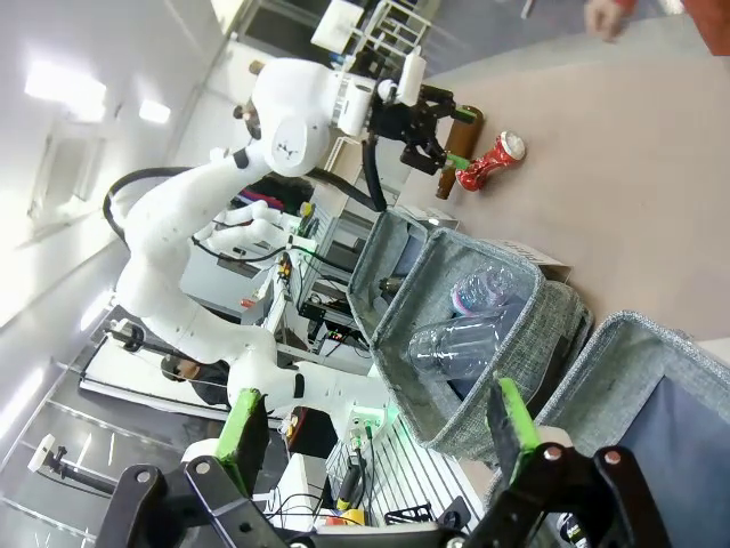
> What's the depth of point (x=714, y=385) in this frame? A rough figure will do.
Approximately 24 centimeters
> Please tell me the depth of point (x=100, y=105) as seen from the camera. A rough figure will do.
Approximately 253 centimeters
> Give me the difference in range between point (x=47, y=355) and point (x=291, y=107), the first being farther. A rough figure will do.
Approximately 231 centimeters
